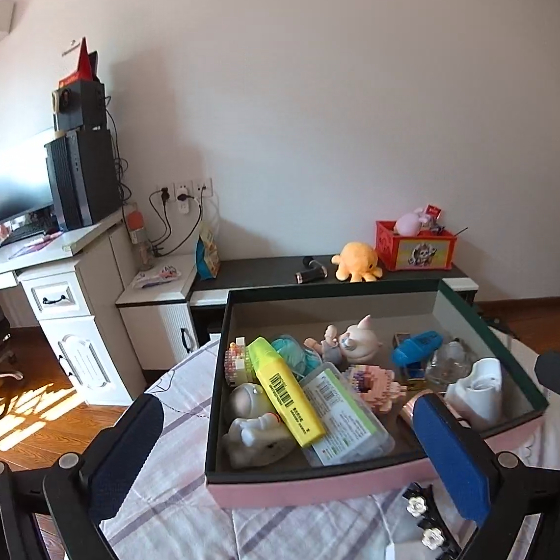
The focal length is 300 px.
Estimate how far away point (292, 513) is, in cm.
18.4
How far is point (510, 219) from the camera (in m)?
1.316
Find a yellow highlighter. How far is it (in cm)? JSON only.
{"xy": [269, 365], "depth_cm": 23.8}
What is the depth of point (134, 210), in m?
1.145
